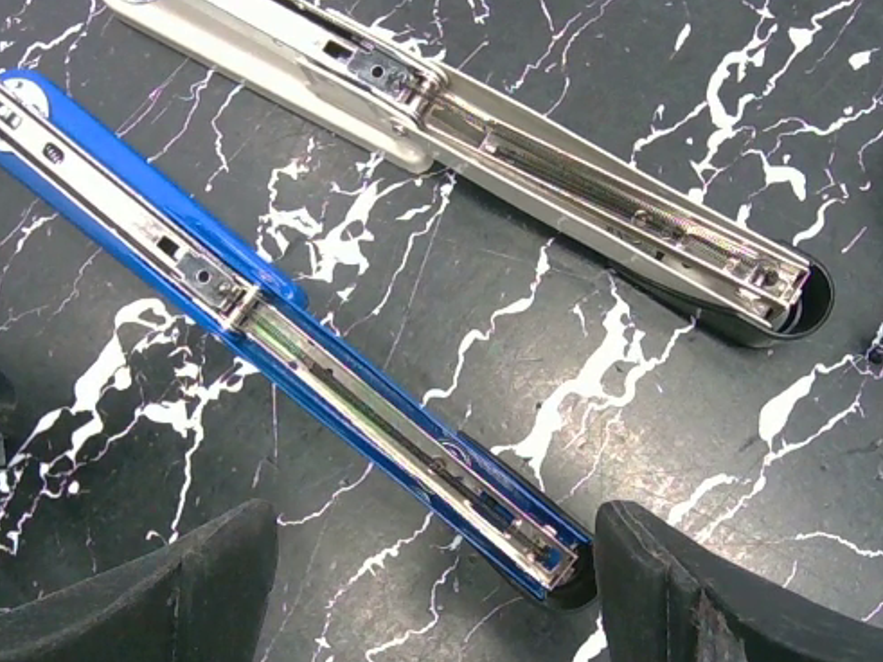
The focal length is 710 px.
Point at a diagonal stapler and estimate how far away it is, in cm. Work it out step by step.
Pixel: (414, 110)
Edges: (457, 172), (497, 94)
Apparent size = √((497 − 457)² + (172 − 94)²) = 88 px
Physical size ≈ 2.7 cm
Depth = focal length × physical size ÷ apparent size = 710 × 2.7 ÷ 88 = 21.8 cm
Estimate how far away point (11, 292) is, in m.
0.27
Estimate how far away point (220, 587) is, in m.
0.12
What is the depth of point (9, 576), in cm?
25.6
